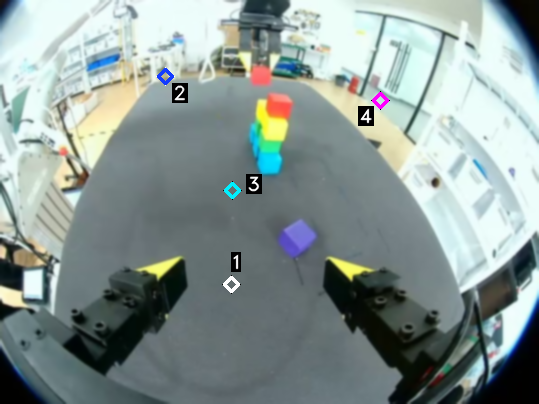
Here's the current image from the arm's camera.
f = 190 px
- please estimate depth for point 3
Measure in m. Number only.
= 0.28
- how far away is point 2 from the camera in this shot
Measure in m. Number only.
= 2.63
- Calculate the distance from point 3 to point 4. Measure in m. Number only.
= 4.38
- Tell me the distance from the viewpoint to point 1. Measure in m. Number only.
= 0.19
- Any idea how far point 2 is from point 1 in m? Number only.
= 3.91
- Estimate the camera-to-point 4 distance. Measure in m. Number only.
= 3.20
